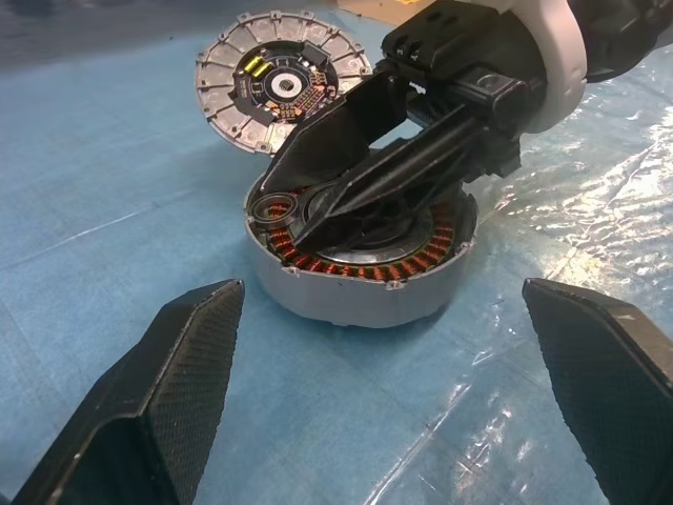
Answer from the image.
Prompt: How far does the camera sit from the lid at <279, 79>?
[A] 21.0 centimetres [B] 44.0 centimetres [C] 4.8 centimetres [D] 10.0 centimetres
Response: A

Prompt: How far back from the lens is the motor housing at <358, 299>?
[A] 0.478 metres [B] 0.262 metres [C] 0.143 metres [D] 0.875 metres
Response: C

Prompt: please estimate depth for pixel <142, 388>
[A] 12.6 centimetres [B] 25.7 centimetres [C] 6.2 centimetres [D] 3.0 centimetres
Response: C

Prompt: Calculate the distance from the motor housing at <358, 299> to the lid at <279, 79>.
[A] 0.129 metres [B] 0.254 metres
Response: A

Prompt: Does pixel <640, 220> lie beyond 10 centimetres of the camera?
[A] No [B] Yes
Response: B

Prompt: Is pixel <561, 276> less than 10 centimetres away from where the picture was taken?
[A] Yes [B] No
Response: B

